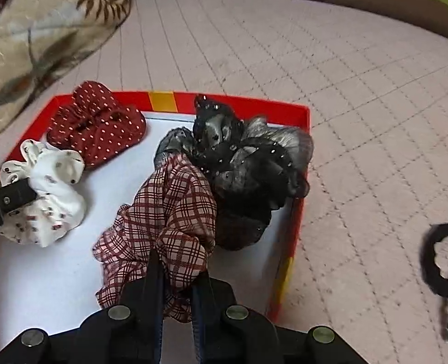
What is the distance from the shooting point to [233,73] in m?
0.278

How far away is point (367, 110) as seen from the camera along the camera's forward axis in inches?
8.88

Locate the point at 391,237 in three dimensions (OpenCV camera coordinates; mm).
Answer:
(116, 36, 165)

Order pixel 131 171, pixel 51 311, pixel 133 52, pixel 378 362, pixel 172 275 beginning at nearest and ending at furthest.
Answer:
pixel 172 275 → pixel 378 362 → pixel 51 311 → pixel 131 171 → pixel 133 52

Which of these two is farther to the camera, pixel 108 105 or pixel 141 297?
pixel 108 105

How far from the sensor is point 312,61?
0.895ft

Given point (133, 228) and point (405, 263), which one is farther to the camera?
point (405, 263)

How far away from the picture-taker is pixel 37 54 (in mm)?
290

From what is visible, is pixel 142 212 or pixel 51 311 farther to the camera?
pixel 51 311

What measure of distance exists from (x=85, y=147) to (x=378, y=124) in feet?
0.814

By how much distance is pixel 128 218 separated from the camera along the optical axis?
0.424ft

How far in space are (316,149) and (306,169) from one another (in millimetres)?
58

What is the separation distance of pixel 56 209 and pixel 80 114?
0.097 m

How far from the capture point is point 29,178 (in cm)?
16.2

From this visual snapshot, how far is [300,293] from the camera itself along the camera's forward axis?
157 millimetres

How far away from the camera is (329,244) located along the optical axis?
0.170m

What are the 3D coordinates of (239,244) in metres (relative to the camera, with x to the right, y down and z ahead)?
(0.009, 0.036, 0.159)

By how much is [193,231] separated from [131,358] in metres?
0.060

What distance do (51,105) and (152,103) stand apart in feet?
0.414

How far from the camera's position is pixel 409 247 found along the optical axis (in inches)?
6.25

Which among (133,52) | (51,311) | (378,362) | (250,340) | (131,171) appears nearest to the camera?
(250,340)

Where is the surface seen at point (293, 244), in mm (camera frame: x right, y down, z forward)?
(37, 32, 143)

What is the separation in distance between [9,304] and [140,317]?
0.570 ft
